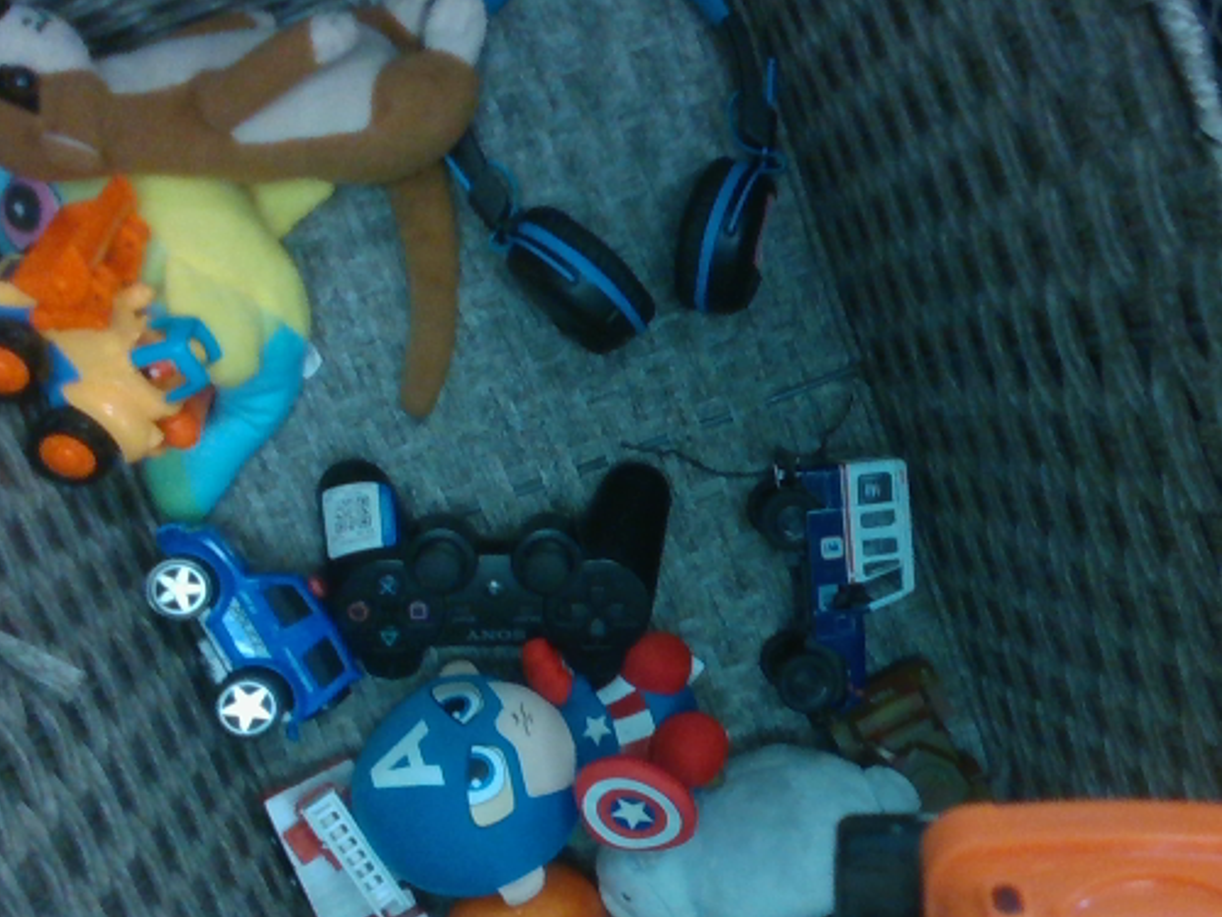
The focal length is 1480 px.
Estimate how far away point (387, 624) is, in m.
0.418
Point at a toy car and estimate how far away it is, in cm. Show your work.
Location: (279, 663)
Endpoints: (190, 527), (304, 721)
Size in pixels = sqrt((304 - 190)**2 + (721 - 527)**2) = 225 px
Real size ~ 6.1 cm
Depth = focal length * real size / size in pixels = 1480 * 6.1 / 225 = 40.1 cm
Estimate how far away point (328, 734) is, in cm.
44.9
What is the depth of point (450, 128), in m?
0.379
